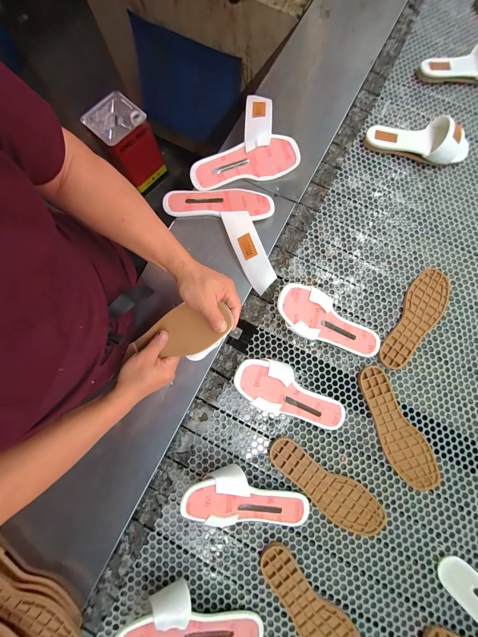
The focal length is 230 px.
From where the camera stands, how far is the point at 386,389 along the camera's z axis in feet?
1.64

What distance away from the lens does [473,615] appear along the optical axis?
0.41 metres

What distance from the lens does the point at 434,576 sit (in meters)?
0.45

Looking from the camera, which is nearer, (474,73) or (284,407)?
(284,407)

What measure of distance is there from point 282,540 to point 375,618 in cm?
21.4

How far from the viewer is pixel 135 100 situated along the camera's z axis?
118.4cm

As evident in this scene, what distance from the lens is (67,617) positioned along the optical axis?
39.3cm

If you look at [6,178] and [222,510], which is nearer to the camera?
[6,178]

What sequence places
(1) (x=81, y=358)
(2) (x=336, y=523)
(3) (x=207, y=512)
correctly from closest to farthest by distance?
(1) (x=81, y=358) < (3) (x=207, y=512) < (2) (x=336, y=523)

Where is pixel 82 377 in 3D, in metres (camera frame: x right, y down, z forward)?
(-0.203, 0.076, 0.302)

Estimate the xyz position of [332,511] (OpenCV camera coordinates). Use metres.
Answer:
(0.187, 0.386, 0.464)

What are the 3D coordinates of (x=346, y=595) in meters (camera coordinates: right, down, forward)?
(0.207, 0.532, 0.445)

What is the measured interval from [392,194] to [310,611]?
91.4cm

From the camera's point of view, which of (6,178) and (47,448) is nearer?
(6,178)

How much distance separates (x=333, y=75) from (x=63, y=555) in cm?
132.2

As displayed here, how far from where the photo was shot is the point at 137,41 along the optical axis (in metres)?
0.98

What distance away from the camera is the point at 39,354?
0.23 meters

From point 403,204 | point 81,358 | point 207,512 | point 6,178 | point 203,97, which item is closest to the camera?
point 6,178

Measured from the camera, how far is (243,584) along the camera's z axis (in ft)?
1.47

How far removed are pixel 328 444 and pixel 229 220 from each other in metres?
0.54

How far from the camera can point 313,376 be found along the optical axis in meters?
0.51

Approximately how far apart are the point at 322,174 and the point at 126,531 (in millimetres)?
916

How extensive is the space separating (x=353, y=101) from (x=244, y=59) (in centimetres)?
53.8
